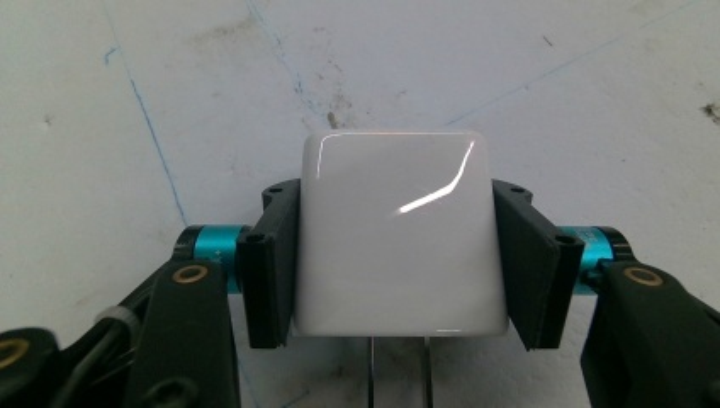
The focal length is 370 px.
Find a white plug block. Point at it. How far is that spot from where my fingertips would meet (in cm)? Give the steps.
Where the fingertips would meet: pixel (391, 228), depth ≈ 11.4 cm
White plug block: pixel (401, 276), depth ≈ 7.2 cm
Forward = object depth - fingertip depth = 7.2 - 11.4 = -4.2 cm
Right of the fingertips ≈ -0.2 cm
Down from the fingertips ≈ 0.7 cm
Total distance = √(forward² + right² + down²) = √((-4.2)² + (-0.2)² + 0.7²) = 4.3 cm
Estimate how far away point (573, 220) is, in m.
0.112
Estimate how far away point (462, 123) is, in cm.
12.6
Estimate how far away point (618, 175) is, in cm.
11.6
